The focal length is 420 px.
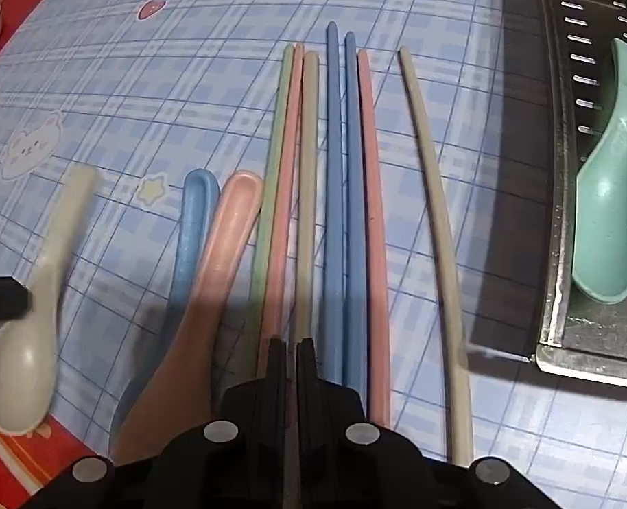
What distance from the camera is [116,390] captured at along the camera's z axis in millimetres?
164

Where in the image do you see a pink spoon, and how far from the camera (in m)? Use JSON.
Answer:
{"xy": [215, 265], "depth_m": 0.164}

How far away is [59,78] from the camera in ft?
0.874

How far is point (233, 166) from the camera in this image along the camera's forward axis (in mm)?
190

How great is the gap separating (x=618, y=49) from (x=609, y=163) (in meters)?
0.071

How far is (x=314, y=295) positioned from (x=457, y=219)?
0.062 m

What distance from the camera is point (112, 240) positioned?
0.632 feet

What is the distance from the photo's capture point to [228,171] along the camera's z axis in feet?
0.621

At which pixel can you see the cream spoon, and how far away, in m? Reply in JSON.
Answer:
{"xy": [36, 313], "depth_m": 0.165}

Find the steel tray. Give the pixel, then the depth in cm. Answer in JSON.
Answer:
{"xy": [557, 197], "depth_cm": 10.8}

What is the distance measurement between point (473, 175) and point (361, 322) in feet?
0.243

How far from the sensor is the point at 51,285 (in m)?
0.180

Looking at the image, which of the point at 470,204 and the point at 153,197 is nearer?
the point at 470,204

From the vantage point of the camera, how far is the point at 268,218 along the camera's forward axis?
6.77 inches

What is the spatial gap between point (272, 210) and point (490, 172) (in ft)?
0.300

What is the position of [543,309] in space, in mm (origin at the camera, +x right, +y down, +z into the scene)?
(61, 15, 100)

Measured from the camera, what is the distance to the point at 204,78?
0.716 feet

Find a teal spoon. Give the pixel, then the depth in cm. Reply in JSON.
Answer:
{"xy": [609, 197], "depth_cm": 13.1}

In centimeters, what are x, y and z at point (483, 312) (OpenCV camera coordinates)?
(6.1, 2.1, 14.2)

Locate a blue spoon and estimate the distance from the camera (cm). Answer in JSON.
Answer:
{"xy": [191, 231], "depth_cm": 17.2}

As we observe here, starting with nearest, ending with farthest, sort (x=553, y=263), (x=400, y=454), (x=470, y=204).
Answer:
1. (x=400, y=454)
2. (x=553, y=263)
3. (x=470, y=204)

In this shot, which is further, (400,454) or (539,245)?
(539,245)
